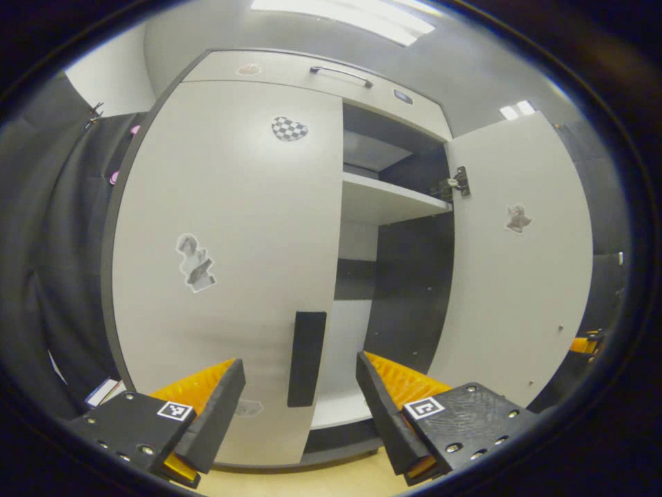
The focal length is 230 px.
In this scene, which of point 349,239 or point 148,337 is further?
point 349,239

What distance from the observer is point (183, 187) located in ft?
0.676

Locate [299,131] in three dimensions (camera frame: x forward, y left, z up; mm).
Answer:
(266, 37, 185)

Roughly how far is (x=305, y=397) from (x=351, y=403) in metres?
0.214

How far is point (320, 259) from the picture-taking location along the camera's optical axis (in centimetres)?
26.6

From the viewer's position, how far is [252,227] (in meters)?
0.237

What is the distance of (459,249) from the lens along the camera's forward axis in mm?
336

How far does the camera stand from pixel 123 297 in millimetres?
168

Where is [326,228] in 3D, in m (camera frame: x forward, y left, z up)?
(0.271, 0.005, 0.029)

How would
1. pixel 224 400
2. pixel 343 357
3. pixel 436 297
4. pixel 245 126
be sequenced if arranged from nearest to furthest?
pixel 224 400, pixel 245 126, pixel 436 297, pixel 343 357

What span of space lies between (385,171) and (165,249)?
530mm

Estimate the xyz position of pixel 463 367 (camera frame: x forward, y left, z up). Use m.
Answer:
(0.271, -0.237, -0.221)

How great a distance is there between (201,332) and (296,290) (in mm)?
129

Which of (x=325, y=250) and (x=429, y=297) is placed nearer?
(x=325, y=250)

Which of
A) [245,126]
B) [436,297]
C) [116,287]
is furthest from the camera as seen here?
[436,297]

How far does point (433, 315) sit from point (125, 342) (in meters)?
0.501

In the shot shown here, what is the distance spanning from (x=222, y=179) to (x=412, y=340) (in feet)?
1.561

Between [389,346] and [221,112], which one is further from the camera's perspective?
[389,346]

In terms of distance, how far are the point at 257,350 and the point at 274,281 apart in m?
0.101

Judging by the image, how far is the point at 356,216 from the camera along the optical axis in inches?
18.50

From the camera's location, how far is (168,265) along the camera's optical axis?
7.78 inches

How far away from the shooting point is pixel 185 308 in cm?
20.2

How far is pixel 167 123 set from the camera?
193 millimetres
